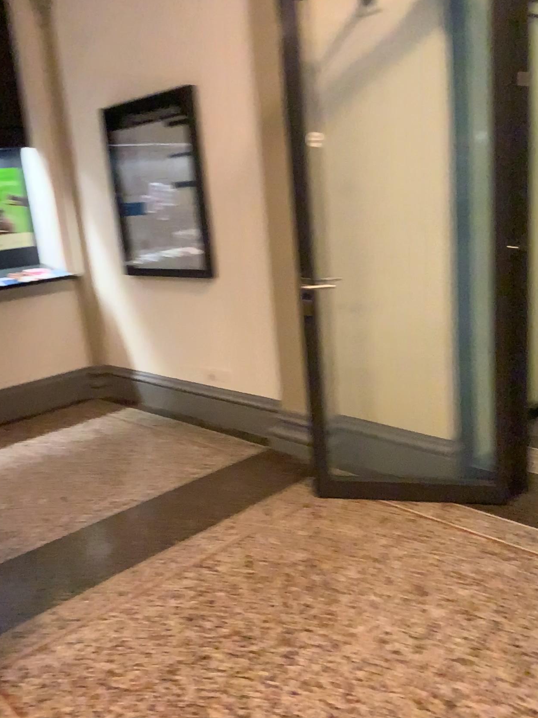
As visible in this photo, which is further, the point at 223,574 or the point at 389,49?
the point at 389,49

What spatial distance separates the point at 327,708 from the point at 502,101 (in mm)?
2335

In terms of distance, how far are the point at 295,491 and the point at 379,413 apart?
1.96 ft

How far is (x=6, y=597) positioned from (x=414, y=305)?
218cm

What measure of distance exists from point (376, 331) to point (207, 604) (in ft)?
5.25

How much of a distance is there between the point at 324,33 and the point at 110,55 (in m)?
1.83

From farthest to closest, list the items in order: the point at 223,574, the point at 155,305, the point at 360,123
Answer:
the point at 155,305
the point at 360,123
the point at 223,574

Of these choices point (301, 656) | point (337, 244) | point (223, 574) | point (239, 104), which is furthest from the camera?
point (239, 104)

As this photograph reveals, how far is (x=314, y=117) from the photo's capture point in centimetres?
345

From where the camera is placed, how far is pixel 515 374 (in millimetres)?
3103

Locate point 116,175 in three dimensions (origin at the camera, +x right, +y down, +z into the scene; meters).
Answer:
(-1.05, -1.26, 4.74)

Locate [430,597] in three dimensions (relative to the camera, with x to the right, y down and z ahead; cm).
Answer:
(58, 85, 246)

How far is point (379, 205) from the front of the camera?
10.7ft

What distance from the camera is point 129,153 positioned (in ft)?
14.9

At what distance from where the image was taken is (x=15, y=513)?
3.43 meters

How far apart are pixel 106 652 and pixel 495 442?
73.3 inches

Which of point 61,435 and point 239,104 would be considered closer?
point 239,104

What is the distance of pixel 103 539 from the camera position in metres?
3.10

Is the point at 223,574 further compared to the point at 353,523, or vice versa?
the point at 353,523

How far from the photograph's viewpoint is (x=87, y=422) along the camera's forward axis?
4.80 m

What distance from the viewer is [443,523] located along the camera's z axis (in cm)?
297

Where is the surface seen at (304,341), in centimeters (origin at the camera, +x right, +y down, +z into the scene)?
(16, -8, 313)

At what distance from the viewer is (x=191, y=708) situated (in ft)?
6.63
